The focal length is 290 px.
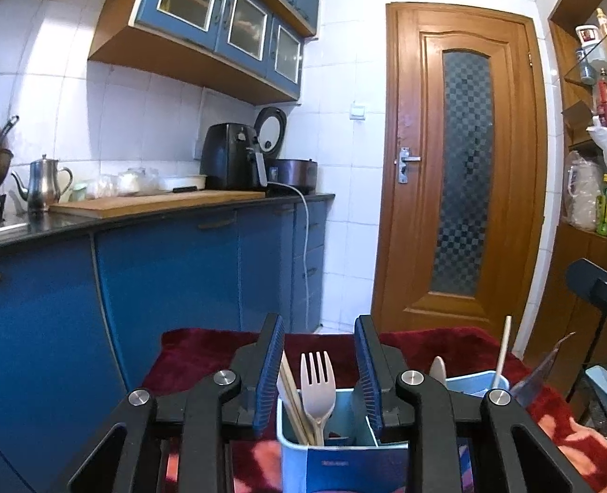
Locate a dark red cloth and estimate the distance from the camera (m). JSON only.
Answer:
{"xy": [459, 343], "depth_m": 0.440}

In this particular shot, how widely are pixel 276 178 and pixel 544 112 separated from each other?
1429 millimetres

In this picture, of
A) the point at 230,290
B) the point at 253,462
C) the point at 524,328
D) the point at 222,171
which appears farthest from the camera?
the point at 524,328

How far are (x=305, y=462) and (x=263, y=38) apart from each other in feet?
4.723

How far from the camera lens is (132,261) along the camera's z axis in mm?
535

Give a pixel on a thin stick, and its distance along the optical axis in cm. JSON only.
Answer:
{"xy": [502, 353], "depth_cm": 20.1}

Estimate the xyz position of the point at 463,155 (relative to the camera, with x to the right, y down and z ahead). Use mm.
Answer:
(776, -449, 1212)

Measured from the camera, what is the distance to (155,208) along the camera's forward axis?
1.828ft

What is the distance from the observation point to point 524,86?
98.3cm

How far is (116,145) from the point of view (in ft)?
2.889

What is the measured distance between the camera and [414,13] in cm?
111.8

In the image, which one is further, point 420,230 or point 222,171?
point 420,230

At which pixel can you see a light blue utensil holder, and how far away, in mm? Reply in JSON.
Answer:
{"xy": [342, 480], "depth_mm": 138}

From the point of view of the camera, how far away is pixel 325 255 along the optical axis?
162.5cm

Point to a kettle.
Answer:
(43,183)

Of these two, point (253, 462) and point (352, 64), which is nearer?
point (253, 462)

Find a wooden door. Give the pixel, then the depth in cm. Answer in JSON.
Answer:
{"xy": [462, 169], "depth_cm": 122.9}

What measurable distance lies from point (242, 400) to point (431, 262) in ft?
4.794

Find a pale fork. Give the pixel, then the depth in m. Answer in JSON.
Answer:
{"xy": [317, 384], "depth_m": 0.191}

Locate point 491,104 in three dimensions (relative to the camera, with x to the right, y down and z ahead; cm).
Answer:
(92.2, -71.3, 109.4)

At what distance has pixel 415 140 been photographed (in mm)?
1288

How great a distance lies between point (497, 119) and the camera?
1.096m

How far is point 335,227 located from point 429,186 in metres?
0.548
